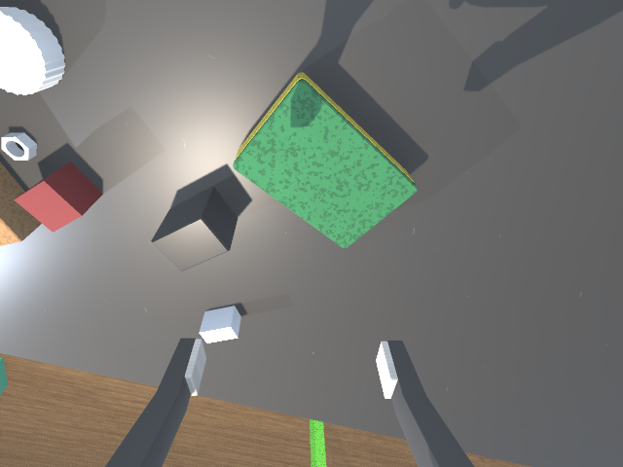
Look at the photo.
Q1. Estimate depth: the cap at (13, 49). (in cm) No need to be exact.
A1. The estimated depth of the cap at (13, 49) from the camera is 15 centimeters.

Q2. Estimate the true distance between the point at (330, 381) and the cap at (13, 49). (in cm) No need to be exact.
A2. Measured in 3D, the distance from the point at (330, 381) to the cap at (13, 49) is 41 centimeters.

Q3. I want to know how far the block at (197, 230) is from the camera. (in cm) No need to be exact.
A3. The camera sees the block at (197, 230) at a depth of 20 centimeters.

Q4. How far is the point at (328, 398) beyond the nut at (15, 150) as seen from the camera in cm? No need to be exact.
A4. Along the optical axis, the point at (328, 398) is offset behind the nut at (15, 150) by 22 centimeters.

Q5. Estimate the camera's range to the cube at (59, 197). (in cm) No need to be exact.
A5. Seen from the camera, the cube at (59, 197) lies at a depth of 19 centimeters.

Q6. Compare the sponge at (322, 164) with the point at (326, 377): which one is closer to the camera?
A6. Out of the sponge at (322, 164) and the point at (326, 377), closest to the camera is the sponge at (322, 164).

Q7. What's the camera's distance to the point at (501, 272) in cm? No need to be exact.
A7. Looking through the camera, the point at (501, 272) is about 29 centimeters away.

